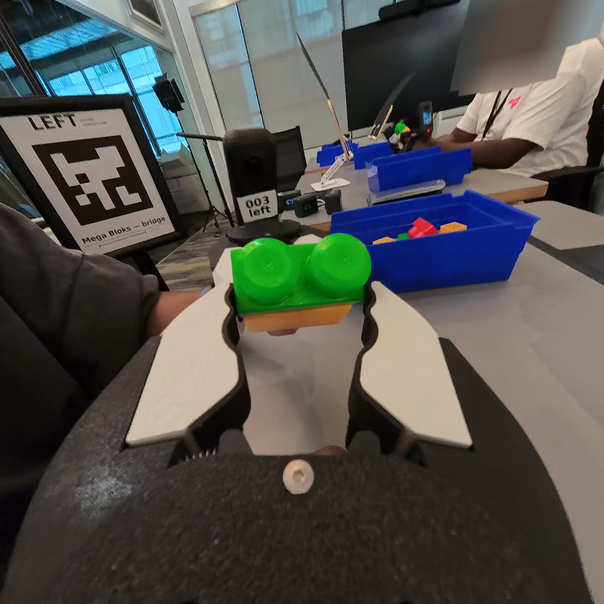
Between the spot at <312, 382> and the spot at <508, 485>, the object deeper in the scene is the spot at <312, 382>.
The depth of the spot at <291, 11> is 143 inches.
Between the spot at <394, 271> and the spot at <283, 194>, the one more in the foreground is the spot at <394, 271>.
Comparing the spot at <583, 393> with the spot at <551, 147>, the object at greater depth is the spot at <551, 147>.
